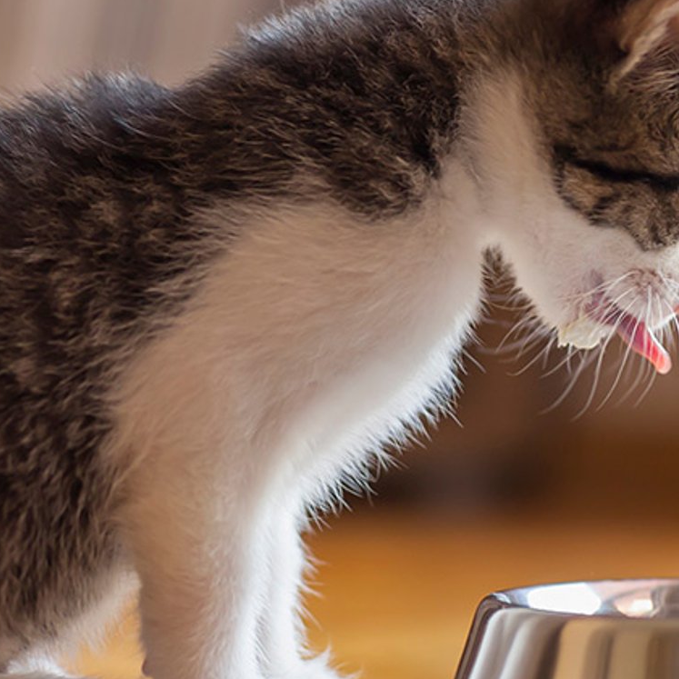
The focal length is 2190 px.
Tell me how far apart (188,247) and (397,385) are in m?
0.15

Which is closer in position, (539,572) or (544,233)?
(544,233)

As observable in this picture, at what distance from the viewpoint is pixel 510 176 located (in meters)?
1.27

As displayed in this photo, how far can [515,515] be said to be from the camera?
2.91m

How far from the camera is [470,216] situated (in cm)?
127

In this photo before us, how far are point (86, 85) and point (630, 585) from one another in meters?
0.46

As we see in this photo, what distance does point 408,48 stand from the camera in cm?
130

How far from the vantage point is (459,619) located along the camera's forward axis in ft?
6.20

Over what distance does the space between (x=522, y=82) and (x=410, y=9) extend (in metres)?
0.10

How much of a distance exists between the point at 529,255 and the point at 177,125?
223 millimetres

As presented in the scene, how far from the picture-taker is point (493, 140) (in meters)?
1.27

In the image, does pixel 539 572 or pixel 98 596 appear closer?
pixel 98 596

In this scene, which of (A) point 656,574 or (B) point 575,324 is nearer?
(B) point 575,324

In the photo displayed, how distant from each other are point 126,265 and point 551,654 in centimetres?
33

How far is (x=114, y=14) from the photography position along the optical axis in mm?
3006

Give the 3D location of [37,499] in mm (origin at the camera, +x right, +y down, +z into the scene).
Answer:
(-170, 90, 1237)

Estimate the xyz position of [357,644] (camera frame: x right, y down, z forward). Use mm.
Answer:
(15, 245, 1761)

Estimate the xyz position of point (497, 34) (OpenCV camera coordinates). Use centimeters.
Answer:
(9, -18, 129)

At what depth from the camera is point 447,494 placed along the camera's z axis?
3.18 meters

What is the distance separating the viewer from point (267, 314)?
4.00 ft

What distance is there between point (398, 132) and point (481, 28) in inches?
3.5
